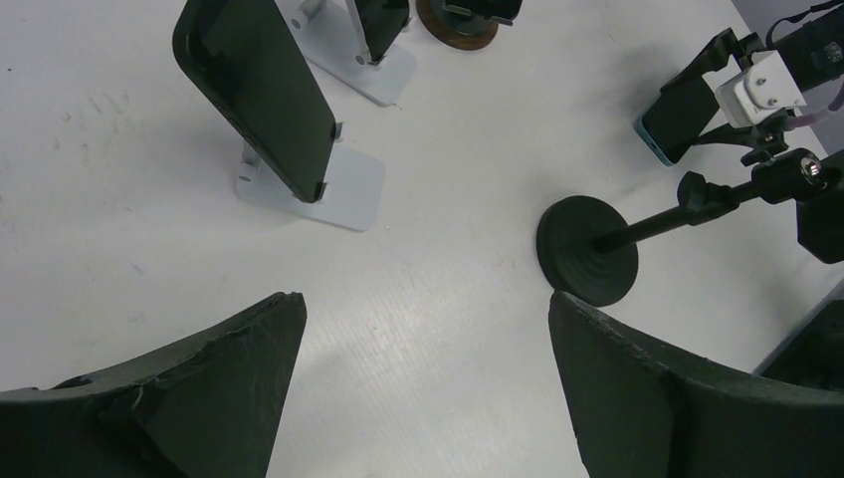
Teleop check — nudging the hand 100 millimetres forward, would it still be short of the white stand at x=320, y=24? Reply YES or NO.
YES
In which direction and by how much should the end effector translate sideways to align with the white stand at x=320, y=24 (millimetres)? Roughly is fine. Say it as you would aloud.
Left ninety-four millimetres
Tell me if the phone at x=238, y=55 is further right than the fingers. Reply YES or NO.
NO
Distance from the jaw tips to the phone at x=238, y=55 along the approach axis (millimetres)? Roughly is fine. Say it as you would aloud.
One hundred millimetres
